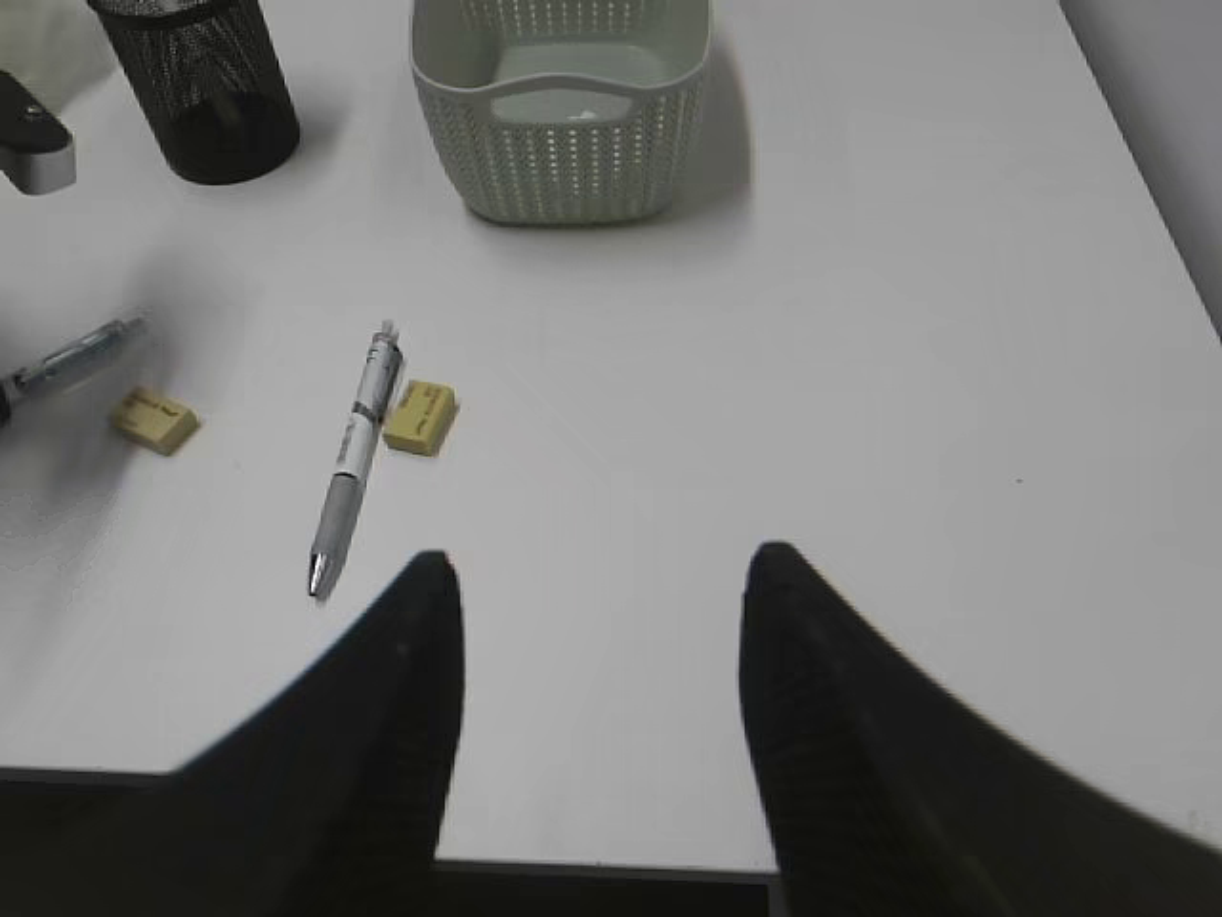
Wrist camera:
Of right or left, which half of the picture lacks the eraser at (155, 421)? right
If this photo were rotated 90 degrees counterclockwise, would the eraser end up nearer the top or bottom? bottom
